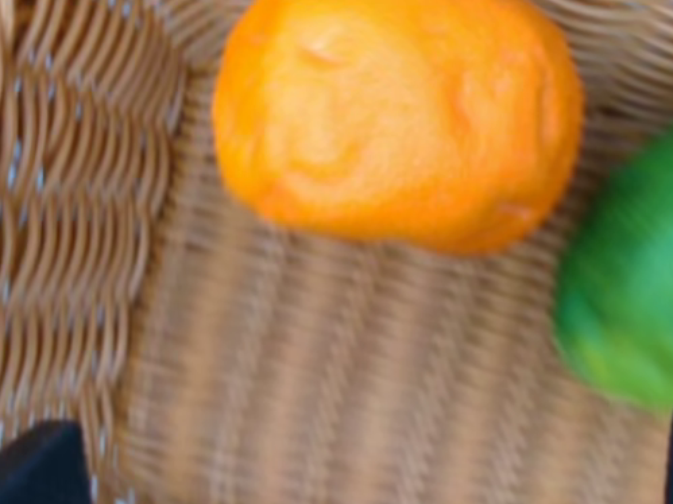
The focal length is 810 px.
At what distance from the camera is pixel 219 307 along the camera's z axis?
0.782 feet

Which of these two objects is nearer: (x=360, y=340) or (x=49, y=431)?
(x=49, y=431)

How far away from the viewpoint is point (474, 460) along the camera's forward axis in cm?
23.3

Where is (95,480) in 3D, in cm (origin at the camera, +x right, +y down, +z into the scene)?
(-6.7, 6.4, 23.0)

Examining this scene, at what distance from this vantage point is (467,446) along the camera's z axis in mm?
233

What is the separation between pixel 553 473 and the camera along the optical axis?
9.13 inches

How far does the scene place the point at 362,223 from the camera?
0.556 ft

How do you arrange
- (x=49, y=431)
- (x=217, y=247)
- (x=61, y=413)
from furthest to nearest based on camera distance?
1. (x=217, y=247)
2. (x=61, y=413)
3. (x=49, y=431)

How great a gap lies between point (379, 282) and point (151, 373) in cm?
7.2

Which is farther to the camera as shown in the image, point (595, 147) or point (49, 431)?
point (595, 147)

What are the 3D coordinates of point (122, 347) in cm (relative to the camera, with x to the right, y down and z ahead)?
(-6.1, 2.7, 23.4)

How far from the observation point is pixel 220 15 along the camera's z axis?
0.221 m

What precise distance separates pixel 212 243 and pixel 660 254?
12.4 cm

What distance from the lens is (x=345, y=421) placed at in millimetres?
235

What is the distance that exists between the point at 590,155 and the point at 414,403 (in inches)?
3.43

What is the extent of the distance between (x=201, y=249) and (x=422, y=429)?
0.083 meters

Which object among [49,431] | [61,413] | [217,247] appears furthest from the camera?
[217,247]

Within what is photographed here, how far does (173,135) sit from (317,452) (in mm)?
101

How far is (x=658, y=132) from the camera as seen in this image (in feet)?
0.760

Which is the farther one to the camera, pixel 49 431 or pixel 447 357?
pixel 447 357

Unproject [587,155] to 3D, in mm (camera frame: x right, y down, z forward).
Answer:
(72, -28, 232)

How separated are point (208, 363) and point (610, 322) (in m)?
0.114

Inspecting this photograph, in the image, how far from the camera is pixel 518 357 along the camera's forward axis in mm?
233
